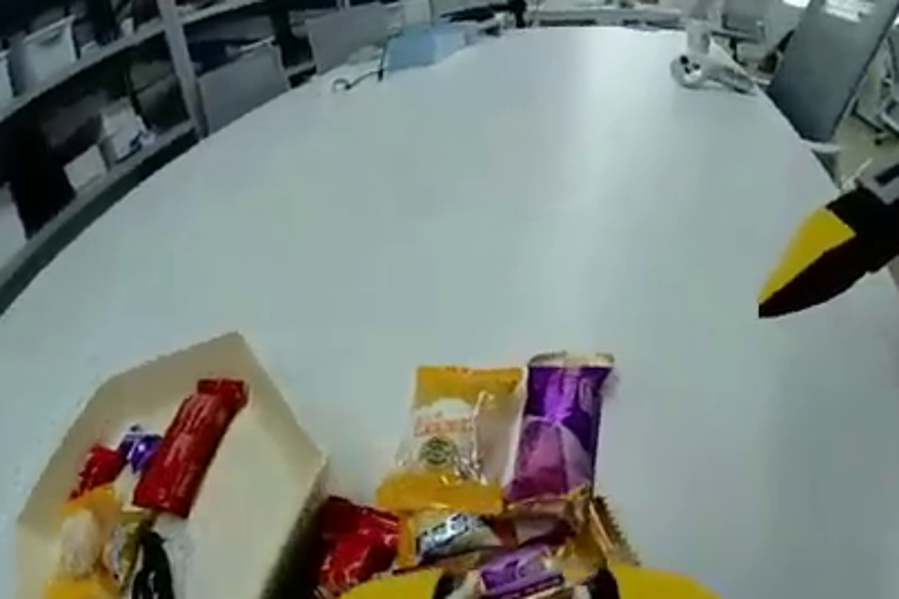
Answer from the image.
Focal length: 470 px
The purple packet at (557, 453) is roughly 29 millimetres across.
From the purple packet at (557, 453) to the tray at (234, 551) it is 138 millimetres.
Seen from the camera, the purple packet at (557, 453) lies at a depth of 166 millimetres.
